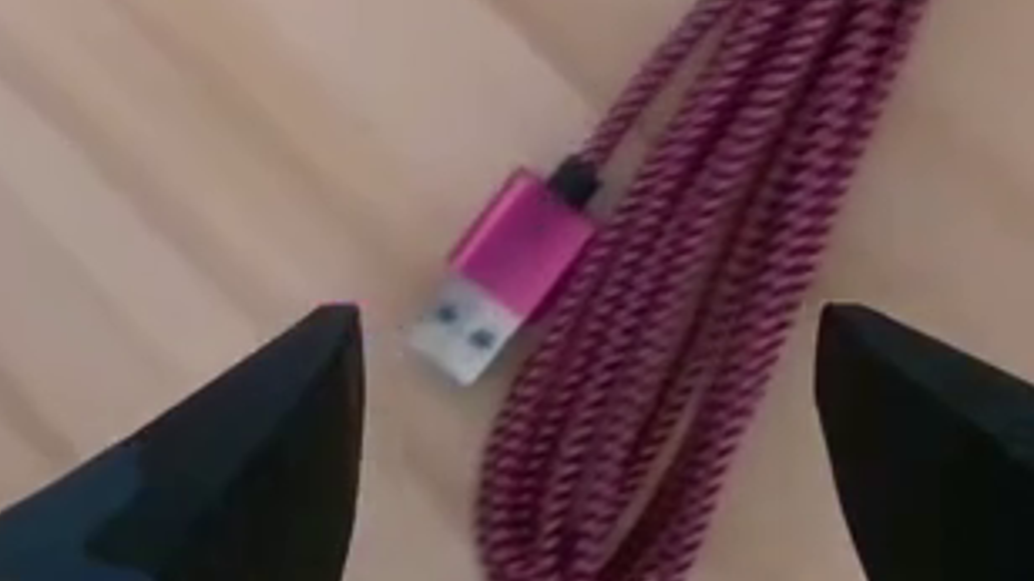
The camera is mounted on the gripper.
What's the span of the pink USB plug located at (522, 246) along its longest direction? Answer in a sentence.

Measured end to end, the pink USB plug located at (522, 246) is approximately 34 millimeters.

